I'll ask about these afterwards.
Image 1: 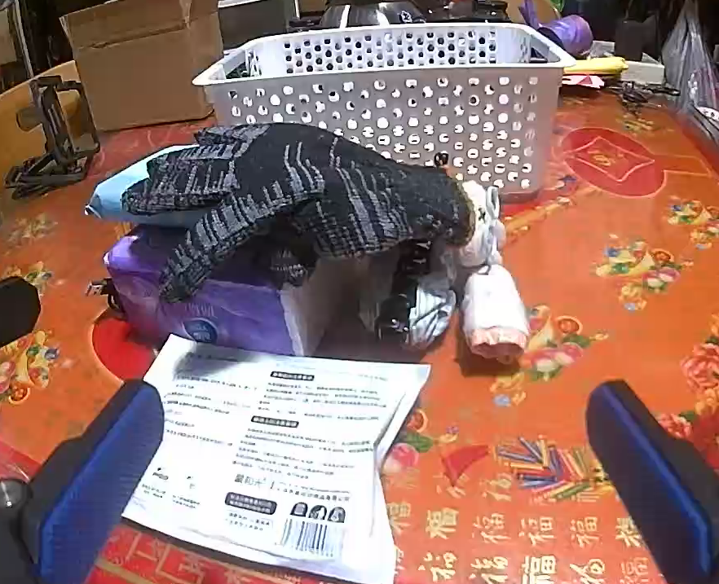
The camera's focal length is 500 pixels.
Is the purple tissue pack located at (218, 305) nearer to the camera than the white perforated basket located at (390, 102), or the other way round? The purple tissue pack
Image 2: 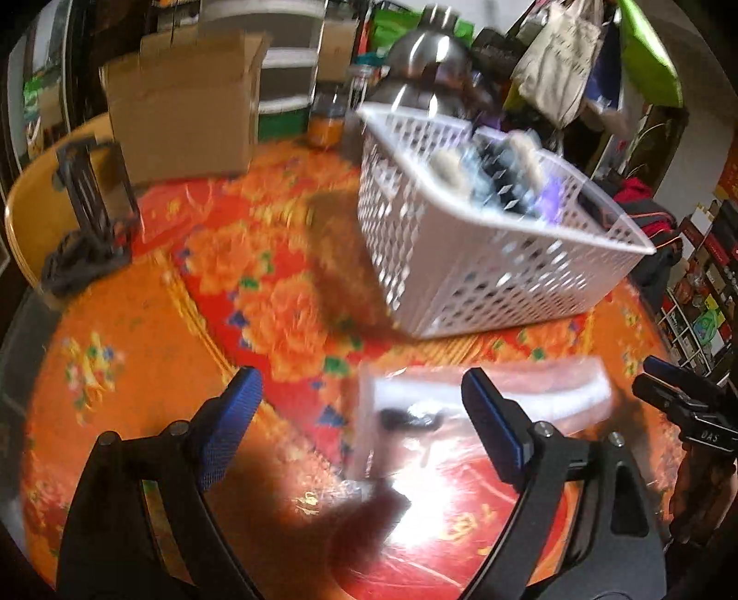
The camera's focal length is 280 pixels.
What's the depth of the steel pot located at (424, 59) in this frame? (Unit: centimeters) 27.5 centimeters
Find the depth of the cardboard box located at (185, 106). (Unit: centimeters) 24.2 centimeters
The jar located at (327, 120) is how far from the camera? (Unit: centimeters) 39.2 centimeters
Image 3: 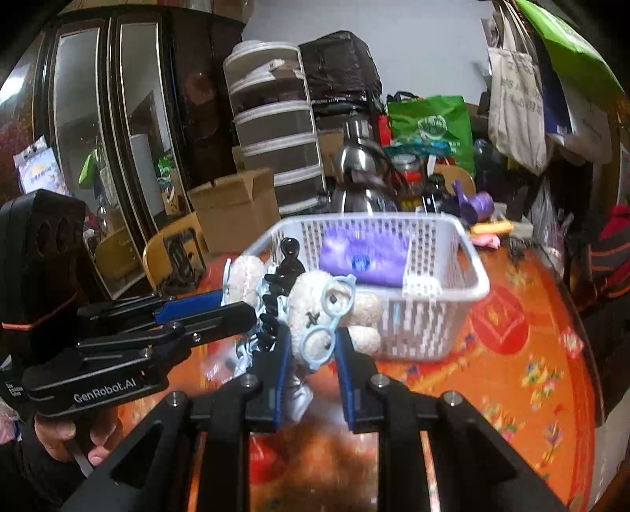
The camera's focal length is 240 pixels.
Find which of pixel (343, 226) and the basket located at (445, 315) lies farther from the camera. Pixel (343, 226)
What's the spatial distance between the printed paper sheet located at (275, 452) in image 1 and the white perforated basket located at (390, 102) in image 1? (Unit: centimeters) 25.6 centimeters
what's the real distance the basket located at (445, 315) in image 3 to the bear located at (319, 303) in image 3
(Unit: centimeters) 16.0 centimeters
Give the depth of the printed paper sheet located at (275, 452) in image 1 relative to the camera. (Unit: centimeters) 22.1 centimeters
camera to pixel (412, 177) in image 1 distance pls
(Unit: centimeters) 26.1 centimeters
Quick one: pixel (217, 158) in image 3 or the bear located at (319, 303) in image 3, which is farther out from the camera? Pixel (217, 158) in image 3
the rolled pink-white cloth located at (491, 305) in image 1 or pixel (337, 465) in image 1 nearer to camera Pixel (337, 465) in image 1
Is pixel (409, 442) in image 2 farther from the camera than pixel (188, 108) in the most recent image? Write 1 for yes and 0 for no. 0
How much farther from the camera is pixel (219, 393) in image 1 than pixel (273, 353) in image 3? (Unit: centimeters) 15.8 centimeters
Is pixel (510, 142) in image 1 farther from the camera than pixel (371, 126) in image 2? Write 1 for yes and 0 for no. 1
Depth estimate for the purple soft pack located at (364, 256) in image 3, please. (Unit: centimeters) 32.0 centimeters
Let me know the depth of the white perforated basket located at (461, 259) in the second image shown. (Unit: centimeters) 13.7 centimeters
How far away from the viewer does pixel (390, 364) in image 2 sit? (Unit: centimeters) 20.0 centimeters
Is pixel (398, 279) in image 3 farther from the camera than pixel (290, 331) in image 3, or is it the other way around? Pixel (398, 279) in image 3
